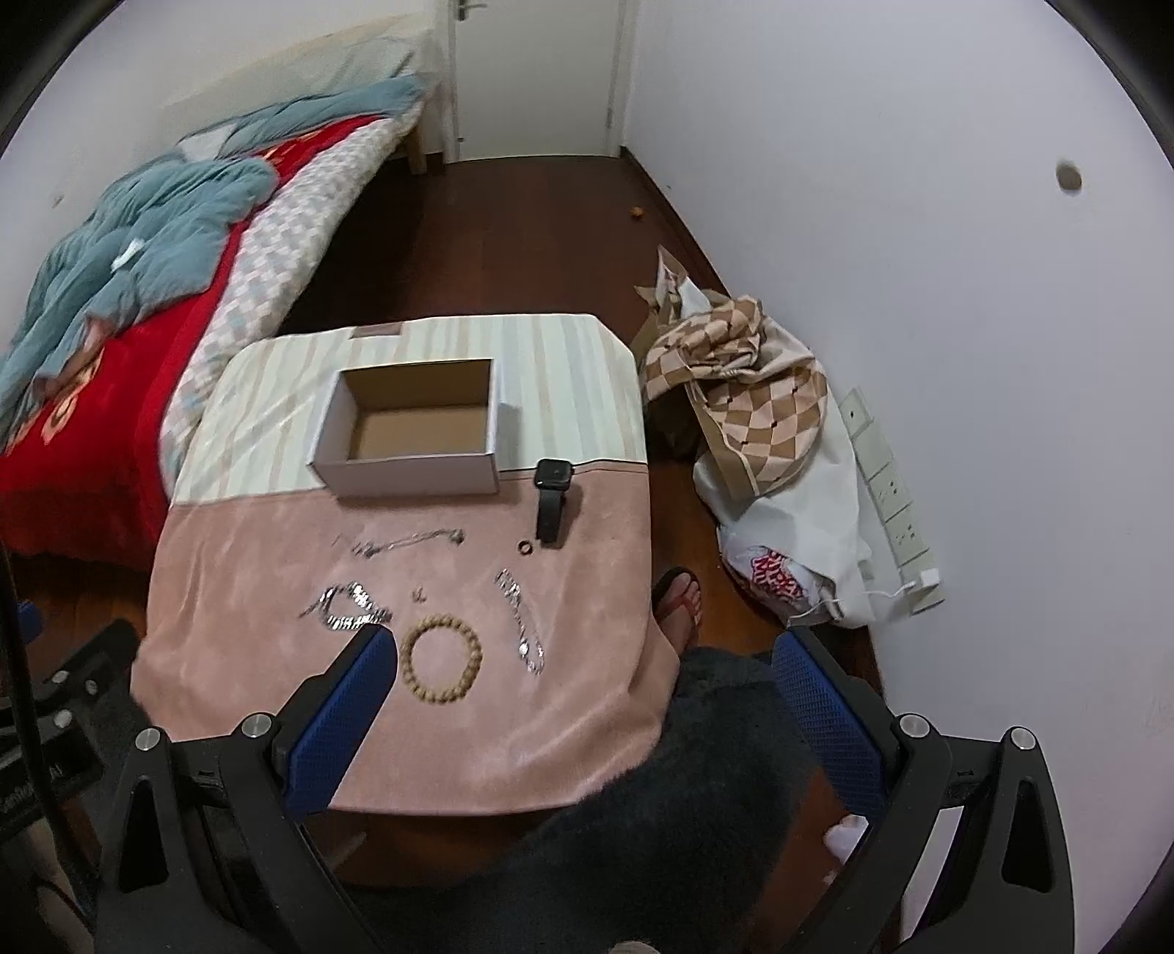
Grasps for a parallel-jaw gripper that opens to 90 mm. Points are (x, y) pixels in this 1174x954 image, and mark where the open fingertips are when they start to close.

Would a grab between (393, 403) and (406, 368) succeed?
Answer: Yes

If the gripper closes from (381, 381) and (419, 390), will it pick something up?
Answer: No

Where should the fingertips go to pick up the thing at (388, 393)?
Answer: [[475, 426], [517, 426]]

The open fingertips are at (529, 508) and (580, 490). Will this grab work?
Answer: Yes

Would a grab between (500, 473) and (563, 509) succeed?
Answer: No

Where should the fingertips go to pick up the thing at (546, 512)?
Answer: [[523, 500], [577, 506]]

